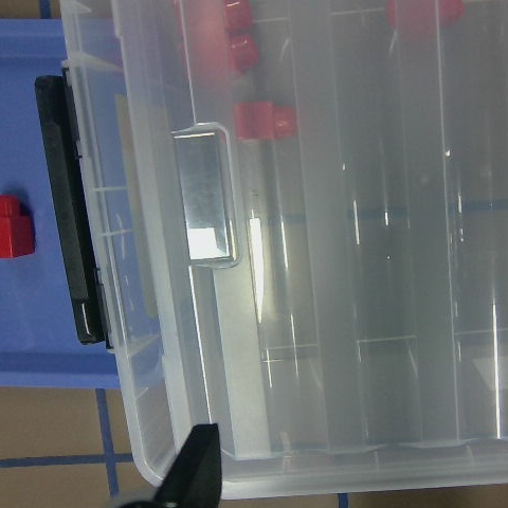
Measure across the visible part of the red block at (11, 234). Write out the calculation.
True size ≈ 6.0 cm
Edge pixels: (11, 195), (11, 258)
Size in the image = 258 - 195 = 63 px
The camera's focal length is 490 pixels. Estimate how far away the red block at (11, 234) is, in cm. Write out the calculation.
Distance = focal length · true size / size in the image = 490 · 6.0 / 63 = 46.7 cm
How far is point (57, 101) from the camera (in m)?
0.308
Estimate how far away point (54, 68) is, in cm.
44.6
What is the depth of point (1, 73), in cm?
44.8
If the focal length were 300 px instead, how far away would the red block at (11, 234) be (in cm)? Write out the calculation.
Distance = focal length · true size / size in the image = 300 · 6.0 / 63 = 28.6 cm
